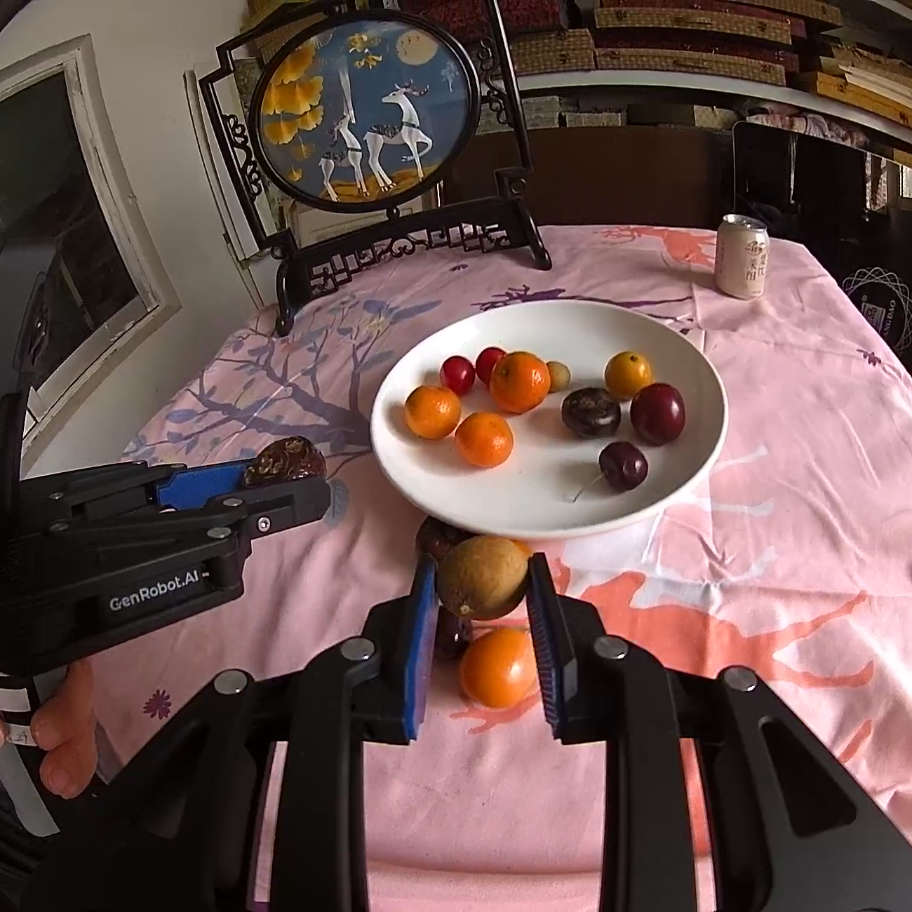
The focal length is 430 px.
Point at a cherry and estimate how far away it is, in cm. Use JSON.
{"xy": [623, 465], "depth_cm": 24.4}
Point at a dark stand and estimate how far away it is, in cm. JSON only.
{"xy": [369, 116], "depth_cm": 41.4}
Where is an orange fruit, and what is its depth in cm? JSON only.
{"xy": [499, 667], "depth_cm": 18.0}
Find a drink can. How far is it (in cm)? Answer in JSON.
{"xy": [744, 257], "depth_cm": 37.3}
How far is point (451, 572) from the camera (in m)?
0.110
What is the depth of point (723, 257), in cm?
39.7
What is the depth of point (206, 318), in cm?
118.3
